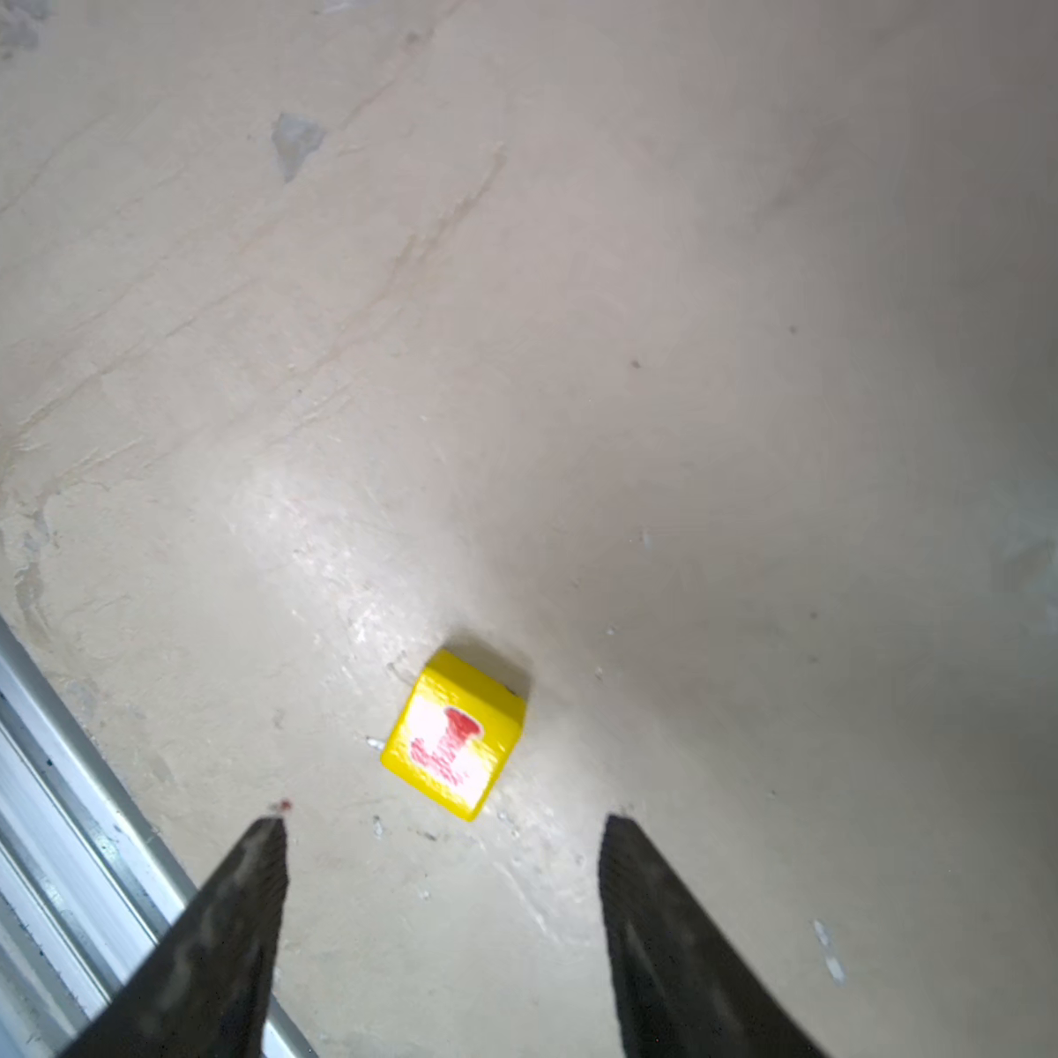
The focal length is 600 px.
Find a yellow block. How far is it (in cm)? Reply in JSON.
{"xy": [457, 733], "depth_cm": 15.2}
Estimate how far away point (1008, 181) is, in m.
0.137
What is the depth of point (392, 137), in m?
0.168
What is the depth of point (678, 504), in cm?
15.6
